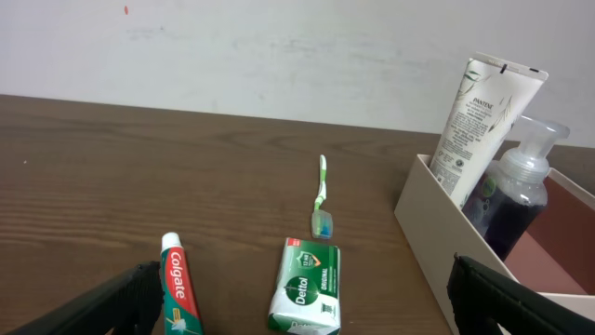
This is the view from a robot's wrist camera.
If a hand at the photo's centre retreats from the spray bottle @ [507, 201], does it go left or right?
left

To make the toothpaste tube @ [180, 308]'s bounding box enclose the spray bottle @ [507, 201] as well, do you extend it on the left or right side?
right

